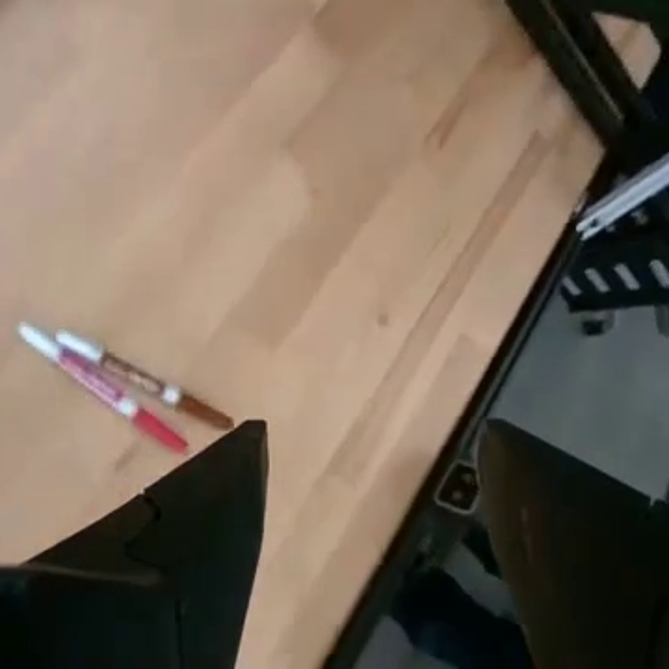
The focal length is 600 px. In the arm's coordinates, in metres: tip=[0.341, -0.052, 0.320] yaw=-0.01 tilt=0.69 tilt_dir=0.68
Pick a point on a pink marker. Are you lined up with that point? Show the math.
Pink marker: pixel (64, 355)
Spot straight below the gripper: (44, 402)
Offset right in the picture ≈ 0.010 m
Offset up in the picture ≈ 0.030 m
Picture right, in the arm's axes = (cos(yaw), sin(yaw)) = (cos(-0.01), sin(-0.01)) = (1.000, -0.010)
Picture up, in the arm's axes = (-sin(yaw), cos(yaw)) = (0.010, 1.000)
Move = offset right × picture right + offset up × picture up = 0.010 × (1.000, -0.010) + 0.030 × (0.010, 1.000) = (0.010, 0.030) m
Goal = tip + move = (0.341, -0.052) + (0.010, 0.030) = (0.351, -0.022) m
Length of the move = √(0.010² + 0.030²) = 0.032 m
Lined up (within 0.02 m)? 0.032 ≥ 0.02, so no
